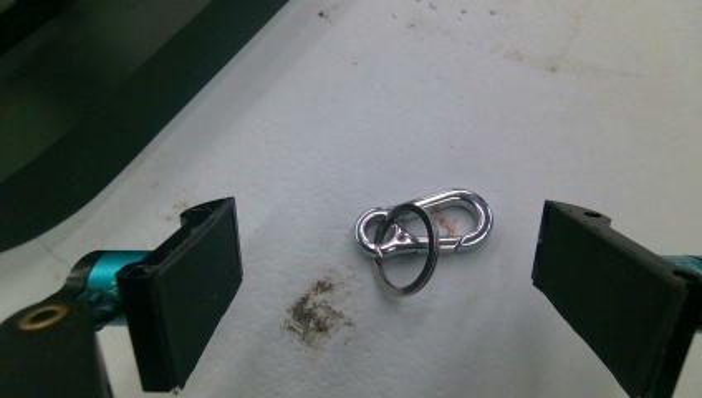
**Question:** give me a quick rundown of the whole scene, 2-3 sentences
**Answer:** A shiny silver carabiner-style clip with a ring on it lies on a white, slightly textured surface, between two black gripper jaws with teal parts behind them. There's a patch of dark brown specks near the clip and fainter marks further back. A dark edge cuts across the upper left corner.

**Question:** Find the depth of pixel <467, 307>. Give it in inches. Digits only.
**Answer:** 4.7

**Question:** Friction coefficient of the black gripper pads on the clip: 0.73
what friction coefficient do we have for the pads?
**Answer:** The pads' friction coefficient on the clip is 0.73.

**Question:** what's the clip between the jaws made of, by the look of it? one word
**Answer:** Metal

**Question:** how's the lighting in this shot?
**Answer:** Fairly dim and soft

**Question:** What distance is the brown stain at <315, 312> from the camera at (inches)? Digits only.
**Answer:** 4.9

